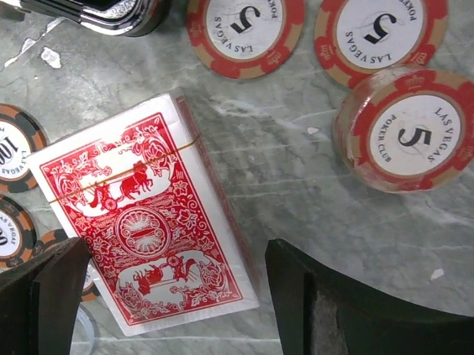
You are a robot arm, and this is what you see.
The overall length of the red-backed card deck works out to 88 millimetres.
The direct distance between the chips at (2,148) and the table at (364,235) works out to 159 millimetres.
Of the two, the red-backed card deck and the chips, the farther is the chips.
